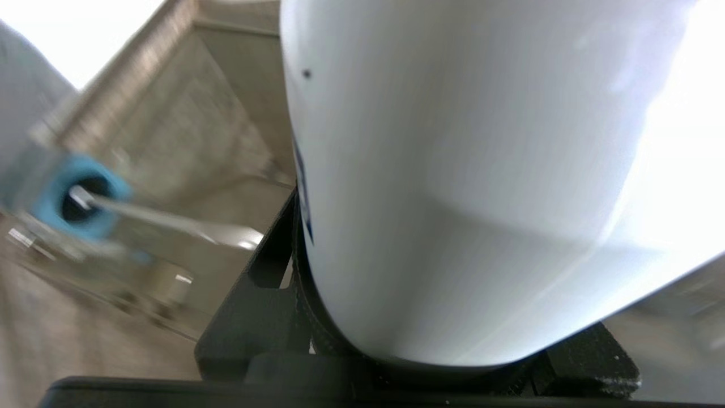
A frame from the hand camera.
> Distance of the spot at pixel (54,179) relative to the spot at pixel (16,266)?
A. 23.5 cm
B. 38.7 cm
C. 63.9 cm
A
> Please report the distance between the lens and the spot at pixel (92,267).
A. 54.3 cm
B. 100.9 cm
A
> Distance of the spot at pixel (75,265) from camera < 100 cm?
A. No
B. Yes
B
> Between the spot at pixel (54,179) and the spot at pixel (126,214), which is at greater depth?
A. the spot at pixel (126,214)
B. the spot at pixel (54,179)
A
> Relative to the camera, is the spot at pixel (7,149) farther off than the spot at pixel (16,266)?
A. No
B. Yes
A
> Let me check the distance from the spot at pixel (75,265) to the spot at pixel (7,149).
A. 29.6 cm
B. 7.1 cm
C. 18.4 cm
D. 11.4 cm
C
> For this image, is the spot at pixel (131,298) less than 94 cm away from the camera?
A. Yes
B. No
A
